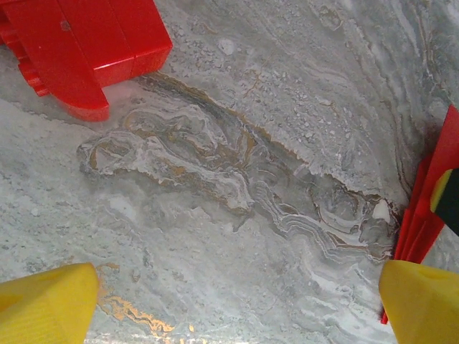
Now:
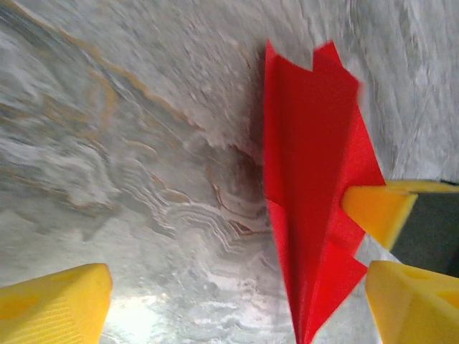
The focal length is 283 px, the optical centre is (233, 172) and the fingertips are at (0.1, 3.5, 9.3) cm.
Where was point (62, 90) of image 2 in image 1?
[227, 140]
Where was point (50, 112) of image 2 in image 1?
[221, 153]
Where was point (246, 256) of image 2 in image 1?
[342, 265]
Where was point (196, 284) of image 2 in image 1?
[303, 279]
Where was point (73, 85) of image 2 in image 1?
[233, 137]
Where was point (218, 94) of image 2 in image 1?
[316, 138]
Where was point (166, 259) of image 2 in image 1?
[281, 254]
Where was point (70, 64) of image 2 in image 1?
[232, 126]
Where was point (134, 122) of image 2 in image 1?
[263, 158]
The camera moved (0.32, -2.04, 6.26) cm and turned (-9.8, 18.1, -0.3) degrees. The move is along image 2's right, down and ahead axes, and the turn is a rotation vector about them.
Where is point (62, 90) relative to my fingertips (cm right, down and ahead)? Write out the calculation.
In image 1: (227, 140)
Lens distortion: small
Without the rotation = (227, 140) rotated by (9.8, -18.1, 0.3) degrees = (132, 85)
Parallax in x = 132 - 62 = 70 px
Pixels from centre = 132 - 233 = -101 px
Depth = (focal length * move right - pixels from centre * move ahead) / parallax = (283 * 0.32 - (-101) * 6.26) / 70 = (90.56 - (-632.26)) / 70 = 722.82 / 70 = 10.3 cm
Right of the camera = (x - centre x) * depth / focal length = (62 - 233) * 10.3 / 283 = -6.2 cm
Down from the camera = (y - centre y) * depth / focal length = (90 - 172) * 10.3 / 283 = -3.0 cm
Offset = (right, down, depth) - fingertips = (-6.2, -3.0, 10.3) - (0.1, 3.5, 9.3) = (-6.3, -6.5, 1.0) cm
Would closing now pinch that exact spot? no
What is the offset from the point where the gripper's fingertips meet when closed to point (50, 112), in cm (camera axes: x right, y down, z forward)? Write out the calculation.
In image 1: (221, 153)
Lens distortion: small
Without the rotation = (221, 153) rotated by (9.8, -18.1, 0.3) degrees = (125, 100)
Parallax in x = 125 - 50 = 75 px
Pixels from centre = 125 - 233 = -108 px
Depth = (focal length * move right - pixels from centre * move ahead) / parallax = (283 * 0.32 - (-108) * 6.26) / 75 = (90.56 - (-676.08)) / 75 = 766.64 / 75 = 10.2 cm
Right of the camera = (x - centre x) * depth / focal length = (50 - 233) * 10.2 / 283 = -6.6 cm
Down from the camera = (y - centre y) * depth / focal length = (112 - 172) * 10.2 / 283 = -2.2 cm
Offset = (right, down, depth) - fingertips = (-6.6, -2.2, 10.2) - (0.1, 3.5, 9.3) = (-6.7, -5.7, 0.9) cm
Would closing now pinch that exact spot? no
